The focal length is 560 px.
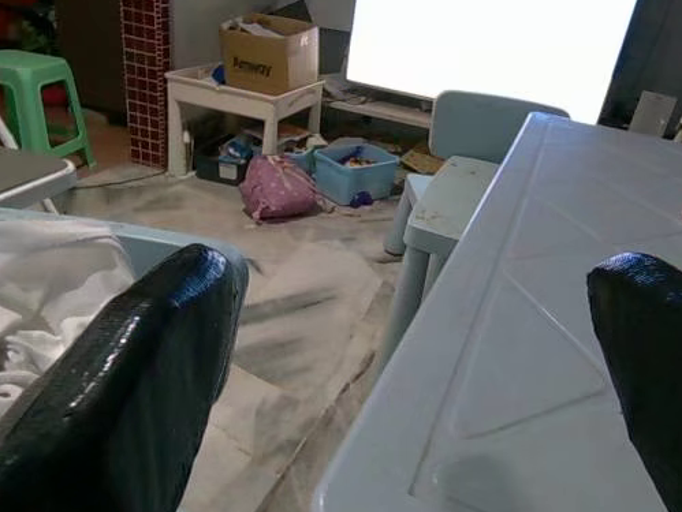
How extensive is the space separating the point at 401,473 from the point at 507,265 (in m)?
0.168

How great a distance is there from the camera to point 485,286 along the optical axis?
279 mm

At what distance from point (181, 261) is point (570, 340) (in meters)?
0.202

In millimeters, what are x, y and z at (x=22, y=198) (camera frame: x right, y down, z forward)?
(-631, -115, 1129)

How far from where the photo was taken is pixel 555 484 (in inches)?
6.72

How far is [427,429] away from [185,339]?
0.416 feet

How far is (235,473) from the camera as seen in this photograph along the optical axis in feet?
3.558

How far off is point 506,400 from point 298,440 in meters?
1.033

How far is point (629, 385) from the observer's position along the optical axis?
3.50 inches

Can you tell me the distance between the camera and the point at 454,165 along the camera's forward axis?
1.383 m

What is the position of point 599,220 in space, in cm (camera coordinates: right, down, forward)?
(18.9, -2.6, 39.5)

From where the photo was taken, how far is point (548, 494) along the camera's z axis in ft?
0.547

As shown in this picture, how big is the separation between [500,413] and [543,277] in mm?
122

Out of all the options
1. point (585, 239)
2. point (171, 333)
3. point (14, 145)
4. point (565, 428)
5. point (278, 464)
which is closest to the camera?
point (171, 333)

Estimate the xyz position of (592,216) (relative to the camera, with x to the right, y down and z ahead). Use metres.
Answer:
(0.187, -0.029, 0.401)

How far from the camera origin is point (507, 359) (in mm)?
224

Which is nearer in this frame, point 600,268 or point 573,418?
point 600,268

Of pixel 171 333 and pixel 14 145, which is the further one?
pixel 14 145

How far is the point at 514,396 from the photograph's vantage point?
20.5cm

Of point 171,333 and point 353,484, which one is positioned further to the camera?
point 353,484

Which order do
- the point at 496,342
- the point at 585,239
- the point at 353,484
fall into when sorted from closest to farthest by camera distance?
the point at 353,484, the point at 496,342, the point at 585,239

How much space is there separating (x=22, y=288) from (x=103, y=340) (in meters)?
0.375

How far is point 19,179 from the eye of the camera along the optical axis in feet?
3.796
